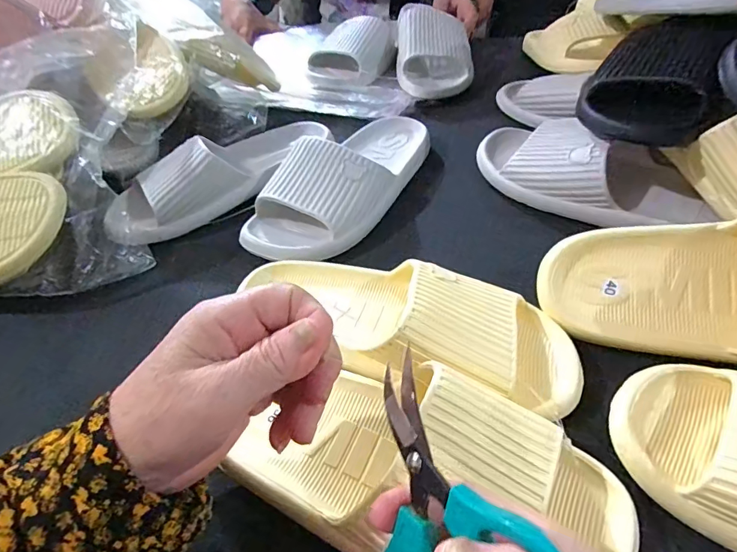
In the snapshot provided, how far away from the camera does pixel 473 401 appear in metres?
0.24

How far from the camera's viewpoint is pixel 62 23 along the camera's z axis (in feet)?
1.56

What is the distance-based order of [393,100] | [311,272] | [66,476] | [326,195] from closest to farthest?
[66,476], [311,272], [326,195], [393,100]

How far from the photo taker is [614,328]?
324 mm

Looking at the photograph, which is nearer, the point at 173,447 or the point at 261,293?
the point at 173,447

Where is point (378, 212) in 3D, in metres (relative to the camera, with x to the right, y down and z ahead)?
(0.010, -0.062, 0.445)

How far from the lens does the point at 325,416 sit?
0.946 feet

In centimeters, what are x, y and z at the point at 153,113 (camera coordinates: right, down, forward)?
(-23.4, -17.7, 49.6)

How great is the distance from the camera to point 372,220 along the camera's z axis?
1.448 ft

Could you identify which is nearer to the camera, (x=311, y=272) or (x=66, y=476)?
(x=66, y=476)

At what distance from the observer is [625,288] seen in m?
0.33

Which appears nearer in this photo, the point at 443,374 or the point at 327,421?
the point at 443,374

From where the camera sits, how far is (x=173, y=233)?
455 mm

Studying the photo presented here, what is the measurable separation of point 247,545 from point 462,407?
14.6 cm

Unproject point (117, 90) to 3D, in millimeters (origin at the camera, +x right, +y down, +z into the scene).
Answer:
(-271, -200, 492)

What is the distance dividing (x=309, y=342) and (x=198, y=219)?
32.1 centimetres

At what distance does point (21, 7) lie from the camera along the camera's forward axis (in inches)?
17.80

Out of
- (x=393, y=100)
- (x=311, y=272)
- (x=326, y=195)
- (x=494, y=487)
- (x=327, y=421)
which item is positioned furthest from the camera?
(x=393, y=100)

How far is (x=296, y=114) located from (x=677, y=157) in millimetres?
454

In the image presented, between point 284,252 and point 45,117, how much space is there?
0.25 m

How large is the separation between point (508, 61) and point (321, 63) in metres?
0.29

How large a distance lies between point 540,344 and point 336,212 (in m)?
0.21

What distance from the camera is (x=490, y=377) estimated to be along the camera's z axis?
0.27 metres
